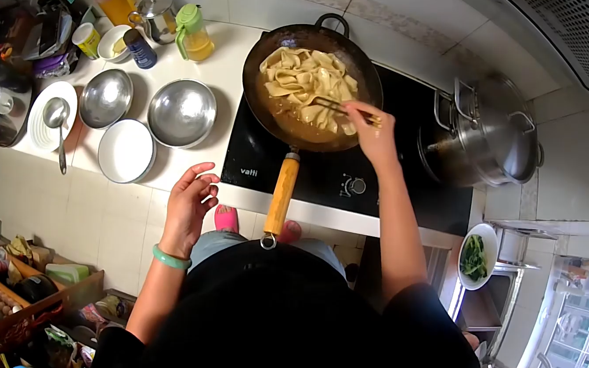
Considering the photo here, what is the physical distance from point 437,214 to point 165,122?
0.827m

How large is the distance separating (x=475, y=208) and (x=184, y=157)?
921 mm

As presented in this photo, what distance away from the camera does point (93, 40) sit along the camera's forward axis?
1.709 feet

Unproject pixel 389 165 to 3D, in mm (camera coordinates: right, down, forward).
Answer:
(160, -32, 436)

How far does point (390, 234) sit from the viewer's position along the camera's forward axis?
436 millimetres

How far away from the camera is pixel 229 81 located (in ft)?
2.449

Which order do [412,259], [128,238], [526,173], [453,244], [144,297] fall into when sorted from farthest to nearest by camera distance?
[128,238], [453,244], [526,173], [412,259], [144,297]

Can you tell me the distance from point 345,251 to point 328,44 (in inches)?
47.10

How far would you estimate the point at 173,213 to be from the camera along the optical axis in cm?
36.6

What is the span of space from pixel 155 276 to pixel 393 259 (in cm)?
38.7

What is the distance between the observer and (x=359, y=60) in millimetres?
601

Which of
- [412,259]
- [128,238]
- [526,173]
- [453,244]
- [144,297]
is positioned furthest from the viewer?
[128,238]

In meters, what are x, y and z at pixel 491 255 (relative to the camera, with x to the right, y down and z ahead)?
(0.665, 0.232, 0.702)

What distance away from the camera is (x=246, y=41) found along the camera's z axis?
0.689m

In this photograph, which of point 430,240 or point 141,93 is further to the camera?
point 430,240

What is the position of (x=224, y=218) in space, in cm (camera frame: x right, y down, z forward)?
(-36.2, 17.8, 136.3)

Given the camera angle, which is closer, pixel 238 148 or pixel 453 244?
pixel 238 148

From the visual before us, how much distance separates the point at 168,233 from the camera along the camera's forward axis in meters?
0.360

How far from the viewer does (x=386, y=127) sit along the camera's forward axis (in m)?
0.428

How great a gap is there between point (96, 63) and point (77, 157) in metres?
0.294

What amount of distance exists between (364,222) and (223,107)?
18.77 inches

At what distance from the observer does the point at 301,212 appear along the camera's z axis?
0.669 meters

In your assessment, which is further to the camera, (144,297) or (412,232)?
(412,232)
